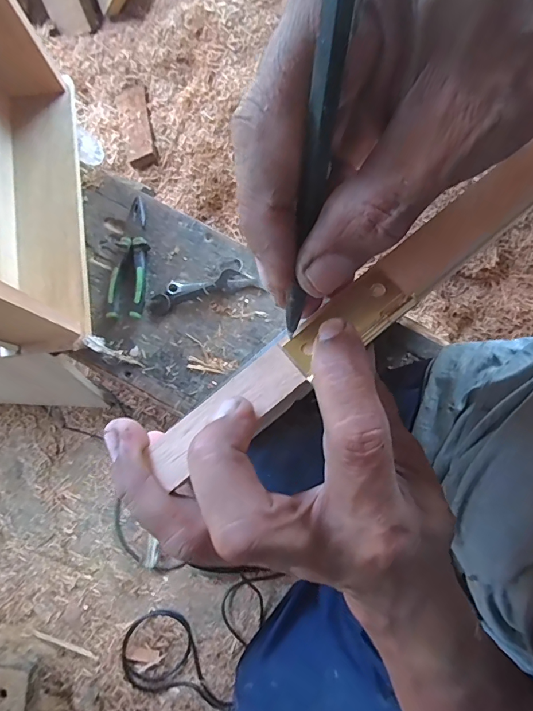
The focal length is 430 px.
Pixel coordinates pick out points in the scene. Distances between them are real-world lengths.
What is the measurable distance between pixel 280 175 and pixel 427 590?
18.2 centimetres

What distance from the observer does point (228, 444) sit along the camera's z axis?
13.1 centimetres

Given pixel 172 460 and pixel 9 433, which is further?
pixel 9 433

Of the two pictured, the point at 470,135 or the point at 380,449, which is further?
the point at 380,449

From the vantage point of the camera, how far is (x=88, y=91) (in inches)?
43.76

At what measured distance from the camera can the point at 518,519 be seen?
29.3 centimetres

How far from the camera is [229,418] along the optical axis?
0.140m

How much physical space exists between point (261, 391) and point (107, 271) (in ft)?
1.726

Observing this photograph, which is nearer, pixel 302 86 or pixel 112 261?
pixel 302 86

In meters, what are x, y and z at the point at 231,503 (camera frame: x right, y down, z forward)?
(-0.010, 0.043, 0.124)

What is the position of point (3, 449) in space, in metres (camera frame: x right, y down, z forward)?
(-0.642, 0.230, 1.050)

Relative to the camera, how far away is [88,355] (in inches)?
22.69

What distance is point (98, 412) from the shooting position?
105.7cm

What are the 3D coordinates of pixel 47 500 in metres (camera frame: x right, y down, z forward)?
(-0.526, 0.349, 1.031)

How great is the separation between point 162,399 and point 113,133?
0.739 meters

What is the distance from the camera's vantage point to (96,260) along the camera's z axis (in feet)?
2.015

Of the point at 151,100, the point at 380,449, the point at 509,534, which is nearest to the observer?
the point at 380,449

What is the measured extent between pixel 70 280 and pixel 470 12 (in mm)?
596

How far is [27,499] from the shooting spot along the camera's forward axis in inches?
40.70

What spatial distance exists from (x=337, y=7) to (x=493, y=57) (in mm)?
42

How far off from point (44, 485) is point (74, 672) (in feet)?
1.356

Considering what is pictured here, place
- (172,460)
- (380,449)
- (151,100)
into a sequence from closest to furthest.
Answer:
(380,449) → (172,460) → (151,100)

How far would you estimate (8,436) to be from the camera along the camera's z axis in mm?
1054
